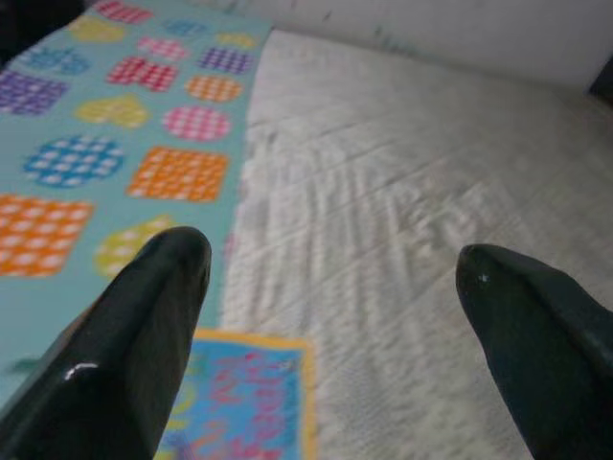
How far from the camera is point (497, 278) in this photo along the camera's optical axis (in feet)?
0.277

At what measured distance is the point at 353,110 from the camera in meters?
0.925

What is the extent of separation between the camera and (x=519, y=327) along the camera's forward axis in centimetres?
7.6

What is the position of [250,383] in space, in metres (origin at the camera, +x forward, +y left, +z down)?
(0.379, 0.061, 0.148)

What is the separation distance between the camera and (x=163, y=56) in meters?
0.919

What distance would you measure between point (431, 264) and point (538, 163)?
54.3 cm

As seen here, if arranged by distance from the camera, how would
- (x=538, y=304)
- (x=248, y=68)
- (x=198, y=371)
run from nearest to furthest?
(x=538, y=304)
(x=198, y=371)
(x=248, y=68)

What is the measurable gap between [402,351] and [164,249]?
415mm

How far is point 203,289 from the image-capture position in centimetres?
10.0

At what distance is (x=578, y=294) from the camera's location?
0.232 ft

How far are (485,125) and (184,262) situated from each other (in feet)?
3.619

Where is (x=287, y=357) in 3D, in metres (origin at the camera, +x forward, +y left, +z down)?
(0.410, 0.027, 0.133)

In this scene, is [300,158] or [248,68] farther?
[248,68]

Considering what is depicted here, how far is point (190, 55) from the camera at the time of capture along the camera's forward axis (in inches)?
37.58

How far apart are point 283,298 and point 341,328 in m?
0.079

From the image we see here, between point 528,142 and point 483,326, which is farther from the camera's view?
point 528,142

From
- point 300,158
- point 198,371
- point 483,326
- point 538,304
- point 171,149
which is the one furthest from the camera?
point 300,158

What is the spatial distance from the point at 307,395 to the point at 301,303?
117mm

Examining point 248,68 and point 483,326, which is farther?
point 248,68

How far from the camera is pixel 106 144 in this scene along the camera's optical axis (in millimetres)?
635

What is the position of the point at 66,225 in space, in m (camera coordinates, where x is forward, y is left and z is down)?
(0.492, 0.316, -0.009)

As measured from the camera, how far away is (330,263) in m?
0.533

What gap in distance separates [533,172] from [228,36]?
2.899 feet
